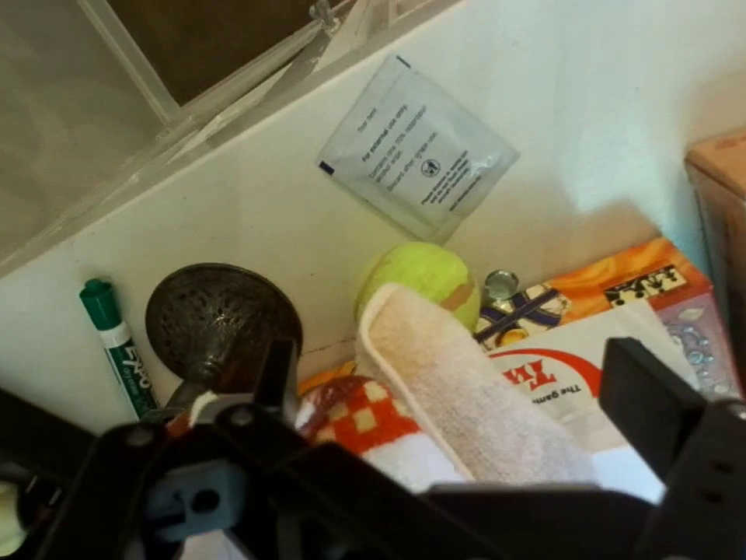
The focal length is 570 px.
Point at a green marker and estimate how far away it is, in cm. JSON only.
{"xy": [116, 345], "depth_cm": 32.9}
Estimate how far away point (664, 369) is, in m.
0.136
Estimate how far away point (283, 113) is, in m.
0.272
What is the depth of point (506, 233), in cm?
29.4
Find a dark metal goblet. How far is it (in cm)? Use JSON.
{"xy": [221, 322], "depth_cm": 31.7}
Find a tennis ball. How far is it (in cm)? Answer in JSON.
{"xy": [423, 271], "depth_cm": 25.4}
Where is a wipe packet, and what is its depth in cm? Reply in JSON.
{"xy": [420, 148], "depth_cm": 27.6}
